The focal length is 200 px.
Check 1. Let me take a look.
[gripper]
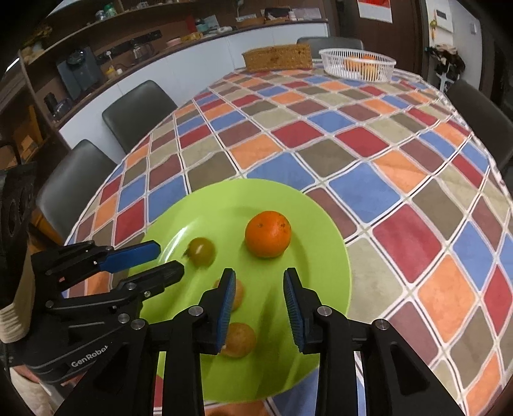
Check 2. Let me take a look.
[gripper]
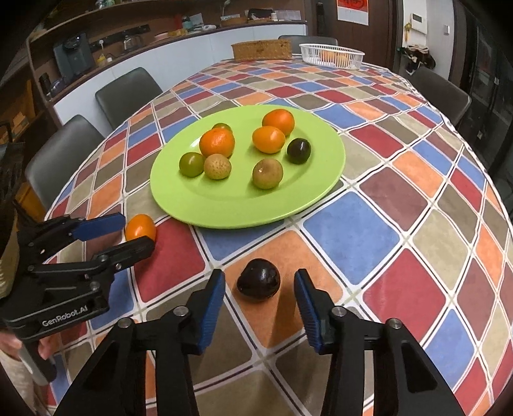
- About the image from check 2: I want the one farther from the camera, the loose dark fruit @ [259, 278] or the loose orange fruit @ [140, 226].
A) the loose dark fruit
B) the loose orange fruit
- B
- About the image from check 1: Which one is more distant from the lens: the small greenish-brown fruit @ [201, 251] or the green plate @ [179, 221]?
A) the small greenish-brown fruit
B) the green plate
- B
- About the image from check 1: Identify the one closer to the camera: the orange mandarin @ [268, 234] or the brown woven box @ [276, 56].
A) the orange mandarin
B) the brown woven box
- A
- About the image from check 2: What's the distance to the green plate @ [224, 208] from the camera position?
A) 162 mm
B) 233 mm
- A
